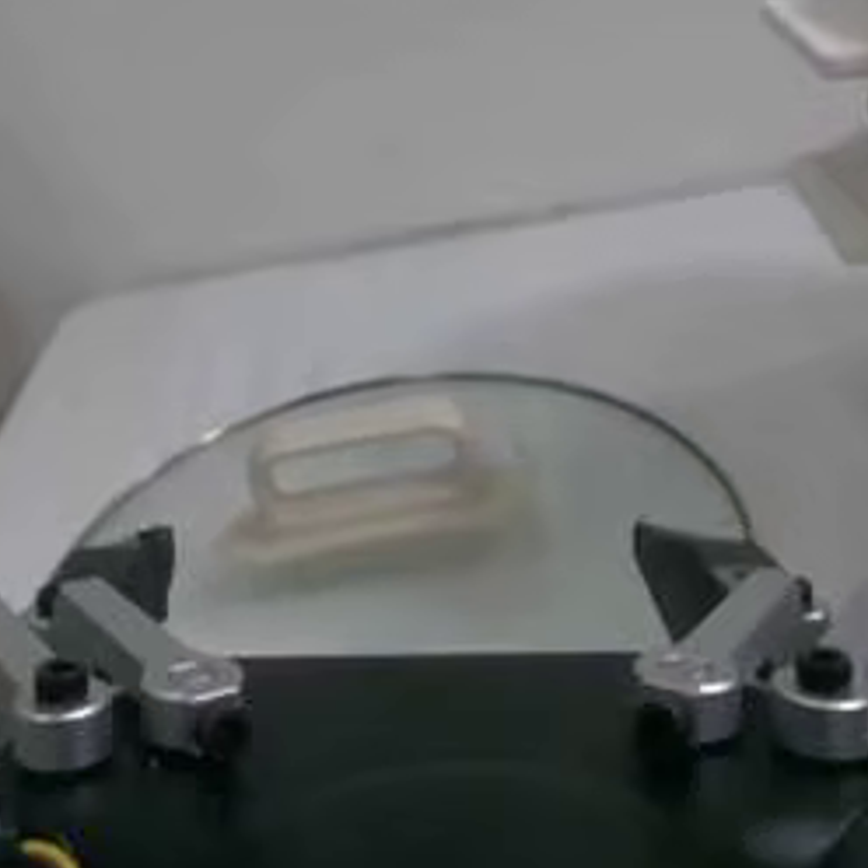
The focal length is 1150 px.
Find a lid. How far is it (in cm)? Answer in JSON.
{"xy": [400, 519], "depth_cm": 43.3}
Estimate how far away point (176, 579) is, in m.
0.474
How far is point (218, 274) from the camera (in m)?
0.777
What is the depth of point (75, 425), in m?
0.616
